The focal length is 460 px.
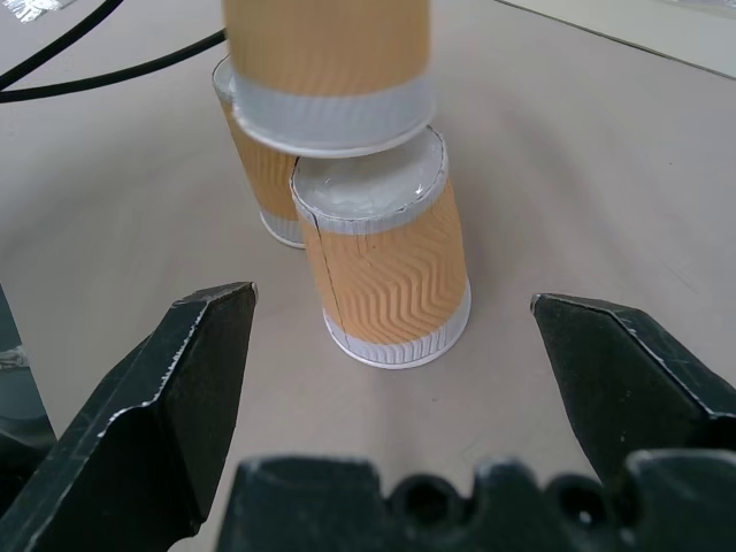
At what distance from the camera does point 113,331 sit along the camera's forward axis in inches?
9.14

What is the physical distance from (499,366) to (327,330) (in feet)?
0.259

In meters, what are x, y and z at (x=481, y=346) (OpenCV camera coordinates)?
(0.052, 0.031, 0.199)

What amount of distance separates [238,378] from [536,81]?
29.4cm

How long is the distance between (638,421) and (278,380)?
161 mm

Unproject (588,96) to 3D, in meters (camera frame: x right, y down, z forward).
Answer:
(0.142, -0.113, 0.283)

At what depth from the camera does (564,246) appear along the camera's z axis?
21.9 centimetres

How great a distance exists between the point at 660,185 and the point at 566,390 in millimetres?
192

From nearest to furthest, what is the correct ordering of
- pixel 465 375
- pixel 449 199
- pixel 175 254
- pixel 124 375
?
pixel 124 375 → pixel 449 199 → pixel 465 375 → pixel 175 254

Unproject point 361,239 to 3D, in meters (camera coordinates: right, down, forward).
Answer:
(0.000, -0.011, 0.138)

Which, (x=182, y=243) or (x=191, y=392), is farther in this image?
(x=182, y=243)

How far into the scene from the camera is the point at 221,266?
24.6cm

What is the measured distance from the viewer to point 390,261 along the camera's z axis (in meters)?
0.145

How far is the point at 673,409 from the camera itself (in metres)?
0.062

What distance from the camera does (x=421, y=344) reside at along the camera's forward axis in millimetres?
184

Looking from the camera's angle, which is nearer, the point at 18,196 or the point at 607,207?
the point at 607,207

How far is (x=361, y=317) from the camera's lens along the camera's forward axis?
170mm

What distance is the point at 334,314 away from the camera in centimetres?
18.2

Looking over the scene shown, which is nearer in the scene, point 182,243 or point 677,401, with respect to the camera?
point 677,401

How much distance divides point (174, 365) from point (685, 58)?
353mm

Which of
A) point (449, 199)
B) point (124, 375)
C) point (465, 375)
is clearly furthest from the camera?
point (465, 375)

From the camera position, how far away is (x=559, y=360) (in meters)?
0.093

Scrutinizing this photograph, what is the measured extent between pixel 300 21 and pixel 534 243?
16.4cm
